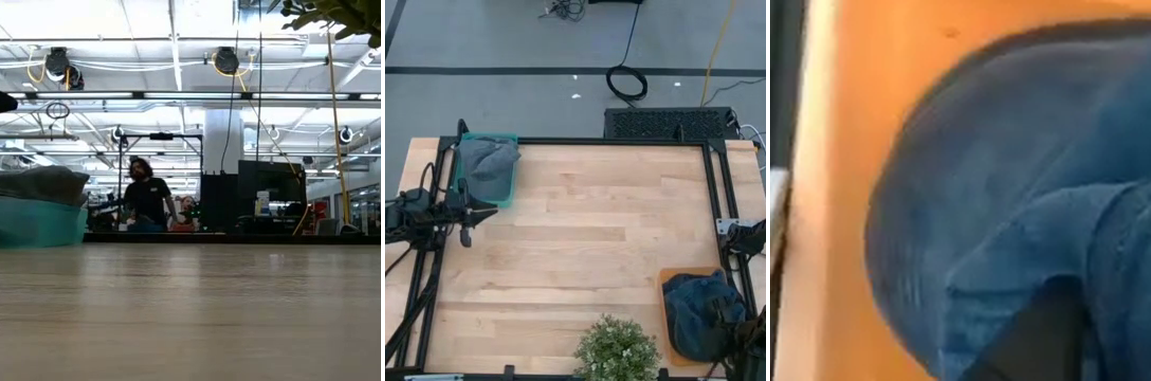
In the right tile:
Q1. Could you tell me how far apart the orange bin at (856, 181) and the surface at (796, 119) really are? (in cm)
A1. It comes to 3.2 centimeters.

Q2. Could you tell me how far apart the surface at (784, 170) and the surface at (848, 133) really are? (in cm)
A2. It comes to 2.8 centimeters.

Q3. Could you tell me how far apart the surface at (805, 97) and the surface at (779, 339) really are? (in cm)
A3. It comes to 9.6 centimeters.

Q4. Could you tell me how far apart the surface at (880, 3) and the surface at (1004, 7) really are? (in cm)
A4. It comes to 4.6 centimeters.

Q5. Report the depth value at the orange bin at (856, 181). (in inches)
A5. It's about 10.7 inches away.

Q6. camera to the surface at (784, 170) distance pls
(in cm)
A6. I'd estimate 26.9 centimeters.

